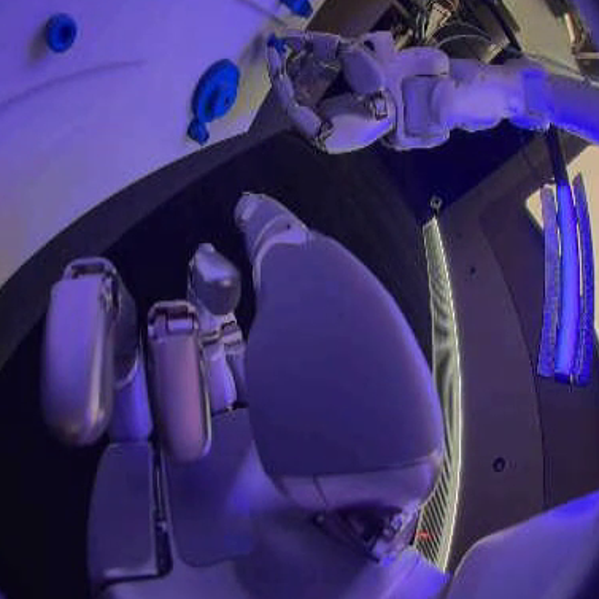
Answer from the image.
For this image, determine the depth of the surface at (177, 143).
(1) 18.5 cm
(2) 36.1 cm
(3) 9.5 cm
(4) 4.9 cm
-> 1
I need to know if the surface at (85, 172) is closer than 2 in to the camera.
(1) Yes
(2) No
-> 2
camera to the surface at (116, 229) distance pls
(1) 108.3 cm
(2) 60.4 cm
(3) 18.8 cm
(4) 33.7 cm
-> 3
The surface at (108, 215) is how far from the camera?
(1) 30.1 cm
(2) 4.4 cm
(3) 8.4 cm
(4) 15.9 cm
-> 4
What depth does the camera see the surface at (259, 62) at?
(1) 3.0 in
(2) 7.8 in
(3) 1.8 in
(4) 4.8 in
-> 2
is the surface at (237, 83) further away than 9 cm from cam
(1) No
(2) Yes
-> 2
